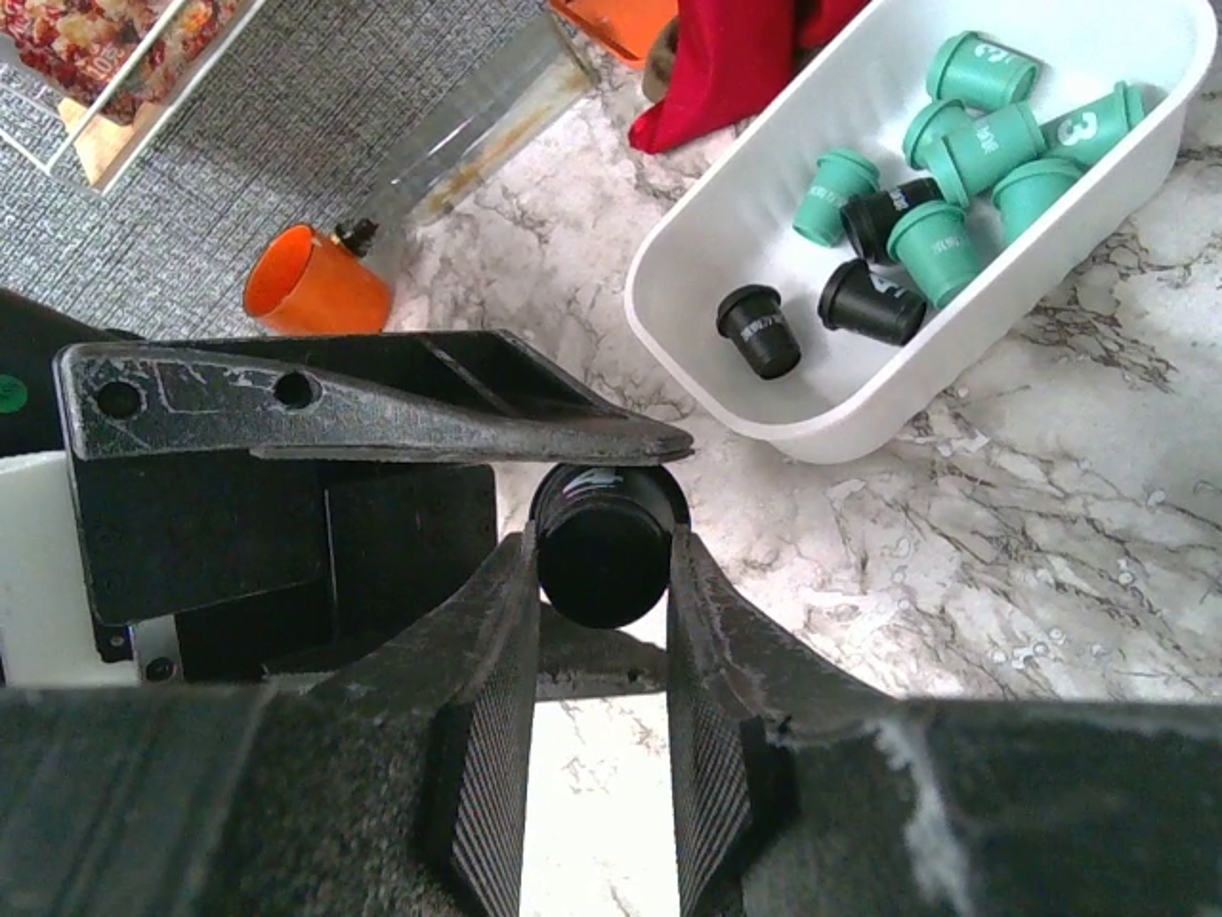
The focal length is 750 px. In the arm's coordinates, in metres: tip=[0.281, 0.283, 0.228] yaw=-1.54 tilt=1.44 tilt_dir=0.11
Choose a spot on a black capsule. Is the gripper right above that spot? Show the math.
Black capsule: at (604, 539)
Going straight down, the gripper lands at: (586, 553)
Offset right in the picture ≈ 0.009 m
Offset up in the picture ≈ -0.002 m
Picture right, in the arm's axes = (cos(yaw), sin(yaw)) = (cos(-1.54), sin(-1.54)) = (0.031, -1.000)
Picture up, in the arm's axes = (-sin(yaw), cos(yaw)) = (1.000, 0.031)
Move = offset right · picture right + offset up · picture up = 0.009 · (0.031, -1.000) + (-0.002) · (1.000, 0.031) = (-0.002, -0.009) m
Target = tip + move = (0.281, 0.283) + (-0.002, -0.009) = (0.279, 0.274) m
Length of the move = √((-0.002)² + (-0.009)²) = 0.009 m
Lined up (within 0.02 m)? 0.009 < 0.02, so yes
